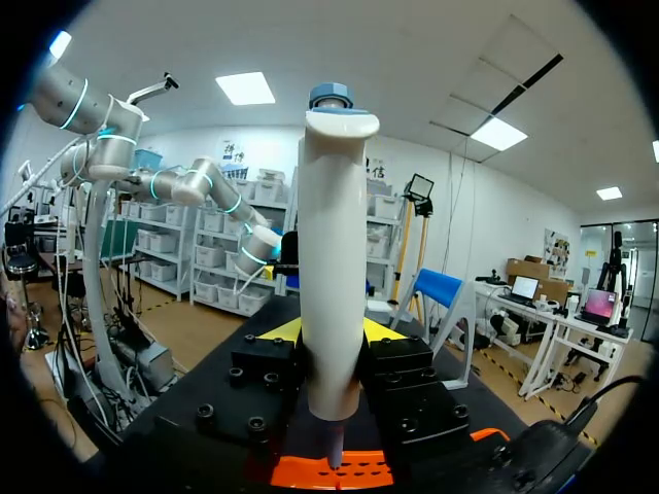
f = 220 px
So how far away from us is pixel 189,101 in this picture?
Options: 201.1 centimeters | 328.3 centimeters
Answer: 201.1 centimeters
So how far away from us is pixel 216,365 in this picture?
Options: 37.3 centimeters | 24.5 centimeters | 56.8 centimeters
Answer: 37.3 centimeters
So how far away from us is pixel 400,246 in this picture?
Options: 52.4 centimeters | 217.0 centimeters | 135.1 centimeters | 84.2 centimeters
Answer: 217.0 centimeters
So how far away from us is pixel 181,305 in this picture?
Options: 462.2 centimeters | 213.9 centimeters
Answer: 213.9 centimeters
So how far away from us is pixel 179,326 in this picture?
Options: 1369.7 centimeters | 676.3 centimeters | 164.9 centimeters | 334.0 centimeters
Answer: 164.9 centimeters
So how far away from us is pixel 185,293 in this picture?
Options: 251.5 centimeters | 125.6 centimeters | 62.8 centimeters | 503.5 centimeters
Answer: 251.5 centimeters
